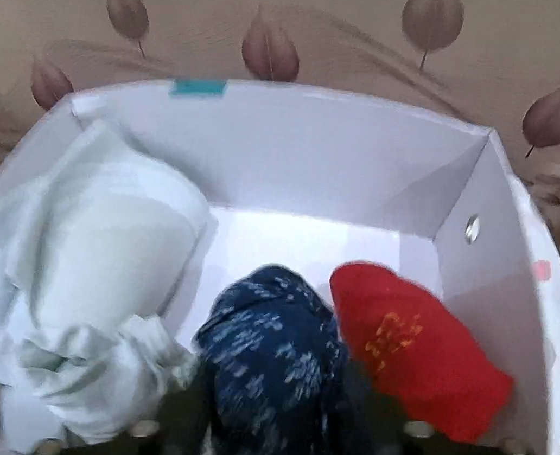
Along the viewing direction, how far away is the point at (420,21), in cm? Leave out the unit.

23.2

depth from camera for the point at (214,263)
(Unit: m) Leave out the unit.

0.243

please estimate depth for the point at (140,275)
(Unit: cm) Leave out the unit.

18.4

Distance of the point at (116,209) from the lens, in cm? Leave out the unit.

19.7

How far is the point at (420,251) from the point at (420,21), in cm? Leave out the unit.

20.1

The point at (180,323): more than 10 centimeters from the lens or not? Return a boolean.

true

